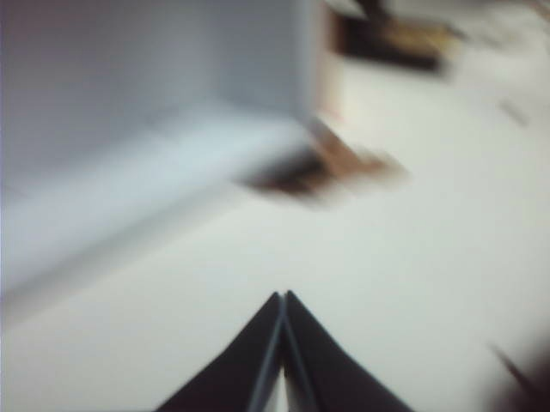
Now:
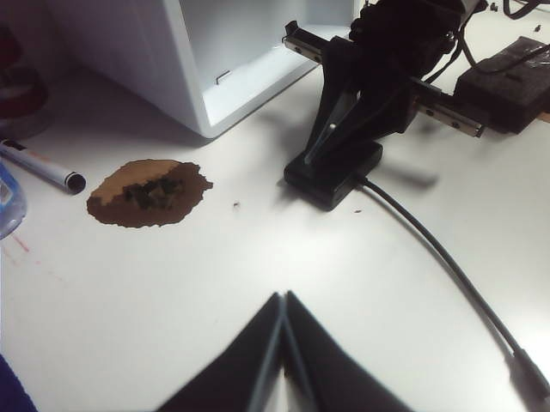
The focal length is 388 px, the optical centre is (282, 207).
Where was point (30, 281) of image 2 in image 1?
out of view
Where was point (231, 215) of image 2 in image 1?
out of view
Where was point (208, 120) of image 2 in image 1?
out of view
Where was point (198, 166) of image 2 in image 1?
out of view
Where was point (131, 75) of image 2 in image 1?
out of view
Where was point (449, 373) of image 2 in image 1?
out of view
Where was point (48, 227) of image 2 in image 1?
out of view
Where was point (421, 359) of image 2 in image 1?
out of view
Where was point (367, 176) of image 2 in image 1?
out of view
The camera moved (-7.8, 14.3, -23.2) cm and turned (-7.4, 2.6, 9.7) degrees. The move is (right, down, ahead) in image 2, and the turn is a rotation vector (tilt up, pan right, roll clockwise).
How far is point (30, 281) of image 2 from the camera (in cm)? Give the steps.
Match in image 1: out of view, so can't triangulate
Estimated depth ≈ 28.1 cm
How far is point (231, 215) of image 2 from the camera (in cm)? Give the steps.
Match in image 1: out of view, so can't triangulate
Estimated depth ≈ 30.1 cm
